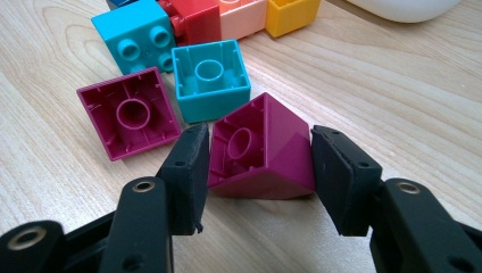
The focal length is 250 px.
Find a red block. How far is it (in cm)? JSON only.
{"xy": [193, 14], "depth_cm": 11.7}
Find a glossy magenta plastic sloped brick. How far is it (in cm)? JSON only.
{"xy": [265, 127], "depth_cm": 7.6}
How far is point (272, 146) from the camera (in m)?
0.07
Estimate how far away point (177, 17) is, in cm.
11.9
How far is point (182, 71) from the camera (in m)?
0.12
